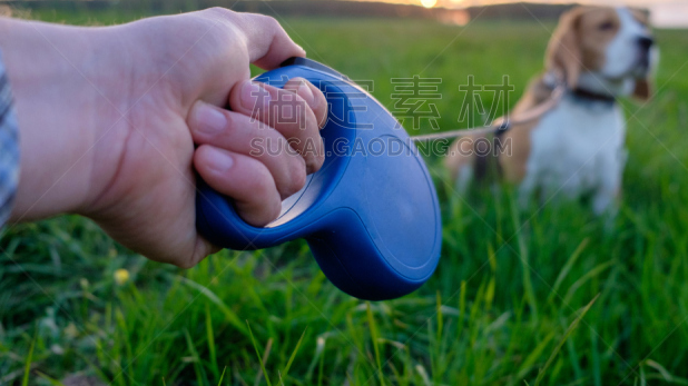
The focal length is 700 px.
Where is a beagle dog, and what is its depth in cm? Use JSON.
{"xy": [577, 116], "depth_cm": 123.2}
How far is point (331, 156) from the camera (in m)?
0.55
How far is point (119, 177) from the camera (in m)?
0.47
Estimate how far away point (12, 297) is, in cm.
73.7
